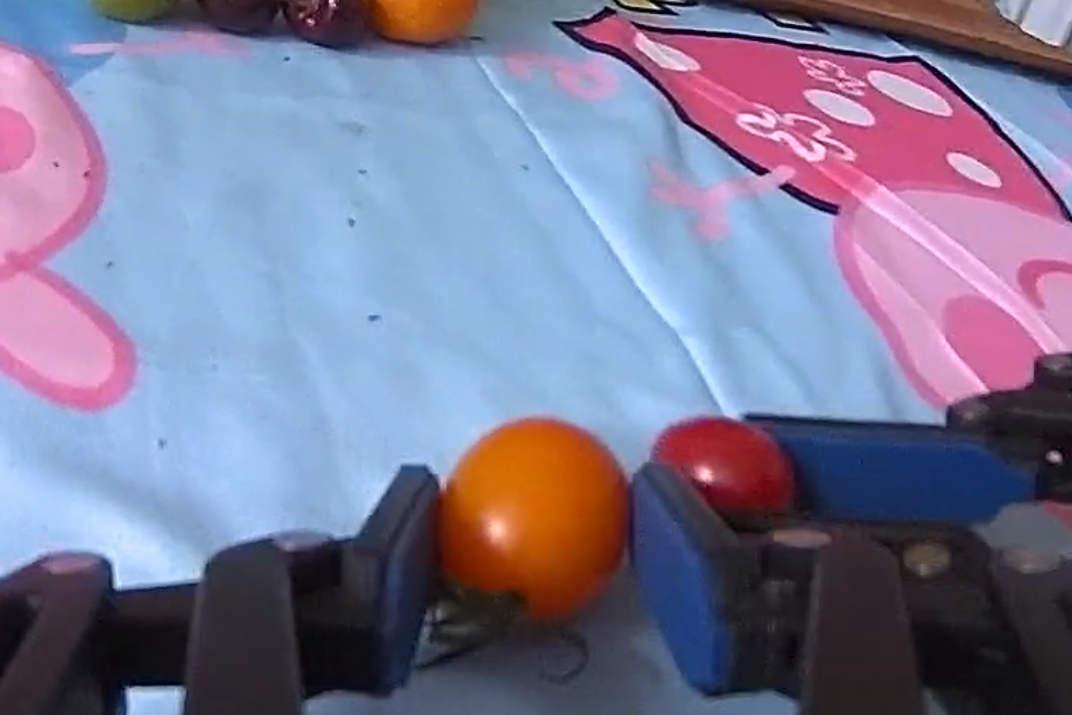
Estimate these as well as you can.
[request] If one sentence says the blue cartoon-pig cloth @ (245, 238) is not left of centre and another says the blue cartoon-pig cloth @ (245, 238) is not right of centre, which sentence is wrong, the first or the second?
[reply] the first
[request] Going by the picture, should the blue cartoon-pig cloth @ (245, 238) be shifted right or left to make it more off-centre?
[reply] left
